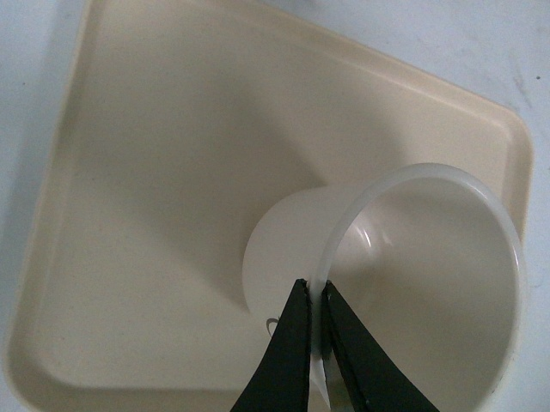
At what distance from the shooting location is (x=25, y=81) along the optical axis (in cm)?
15.5

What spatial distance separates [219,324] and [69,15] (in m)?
0.17

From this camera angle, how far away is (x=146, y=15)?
17.3 cm

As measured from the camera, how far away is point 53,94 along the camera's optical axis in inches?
6.25

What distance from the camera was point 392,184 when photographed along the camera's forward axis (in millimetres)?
98

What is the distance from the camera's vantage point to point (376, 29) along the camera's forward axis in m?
0.22

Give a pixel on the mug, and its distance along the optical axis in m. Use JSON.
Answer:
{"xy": [430, 282], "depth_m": 0.160}

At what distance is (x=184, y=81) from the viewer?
17.8 centimetres

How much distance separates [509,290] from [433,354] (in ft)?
0.13

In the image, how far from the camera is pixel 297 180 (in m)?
0.20

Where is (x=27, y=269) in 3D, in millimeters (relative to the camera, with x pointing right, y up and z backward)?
(-110, -26, -151)

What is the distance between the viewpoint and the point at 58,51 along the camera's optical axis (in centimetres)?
16.0

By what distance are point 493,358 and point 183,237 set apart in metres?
0.14

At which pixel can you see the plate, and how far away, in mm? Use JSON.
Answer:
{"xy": [155, 172], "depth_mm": 171}

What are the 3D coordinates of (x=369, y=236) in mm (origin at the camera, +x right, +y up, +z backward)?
(52, -14, -187)

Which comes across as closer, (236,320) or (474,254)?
(474,254)

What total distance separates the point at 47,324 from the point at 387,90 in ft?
0.74

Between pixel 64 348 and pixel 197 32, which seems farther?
pixel 197 32

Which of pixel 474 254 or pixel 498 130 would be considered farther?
pixel 498 130
